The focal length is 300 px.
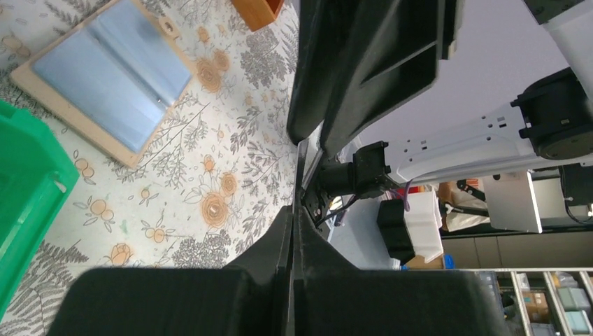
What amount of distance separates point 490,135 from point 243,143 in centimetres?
33.7

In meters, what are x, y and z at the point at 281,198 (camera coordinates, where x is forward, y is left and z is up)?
(0.473, 0.026, -0.043)

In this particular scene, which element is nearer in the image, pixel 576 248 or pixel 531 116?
pixel 531 116

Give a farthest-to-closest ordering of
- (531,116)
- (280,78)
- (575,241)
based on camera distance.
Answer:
(575,241) > (280,78) > (531,116)

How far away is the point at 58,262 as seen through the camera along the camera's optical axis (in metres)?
0.214

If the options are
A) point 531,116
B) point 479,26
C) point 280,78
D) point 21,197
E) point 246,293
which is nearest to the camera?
point 246,293

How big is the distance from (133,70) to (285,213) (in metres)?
0.245

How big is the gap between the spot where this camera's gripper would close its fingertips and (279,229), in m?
0.042

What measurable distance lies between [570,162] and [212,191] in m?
0.462

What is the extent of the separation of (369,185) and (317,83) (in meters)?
0.381

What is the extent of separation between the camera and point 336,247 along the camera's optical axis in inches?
23.69

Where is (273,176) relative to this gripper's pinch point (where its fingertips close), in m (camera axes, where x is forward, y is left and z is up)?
(0.318, 0.036, 0.011)

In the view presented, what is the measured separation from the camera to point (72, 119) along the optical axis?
232 mm

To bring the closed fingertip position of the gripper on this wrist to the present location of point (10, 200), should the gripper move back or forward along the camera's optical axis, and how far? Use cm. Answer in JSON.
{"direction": "forward", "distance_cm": 2.9}

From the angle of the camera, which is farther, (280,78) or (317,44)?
(280,78)

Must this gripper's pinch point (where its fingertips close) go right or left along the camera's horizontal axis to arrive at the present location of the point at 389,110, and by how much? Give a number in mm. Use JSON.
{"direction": "right", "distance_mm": 51}

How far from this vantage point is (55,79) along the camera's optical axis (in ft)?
0.740

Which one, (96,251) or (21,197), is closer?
(21,197)

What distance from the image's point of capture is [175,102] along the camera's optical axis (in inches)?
12.91

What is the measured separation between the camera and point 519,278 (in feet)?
10.167

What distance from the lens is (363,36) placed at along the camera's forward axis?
0.421ft

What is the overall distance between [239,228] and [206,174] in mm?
81

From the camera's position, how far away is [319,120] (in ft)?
0.573

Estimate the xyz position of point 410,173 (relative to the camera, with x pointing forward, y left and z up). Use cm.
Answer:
(47.9, -17.9, -0.3)

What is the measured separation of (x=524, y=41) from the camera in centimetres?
60.1

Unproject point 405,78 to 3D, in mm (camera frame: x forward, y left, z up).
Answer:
(162, -58, 50)

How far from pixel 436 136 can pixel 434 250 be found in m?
0.453
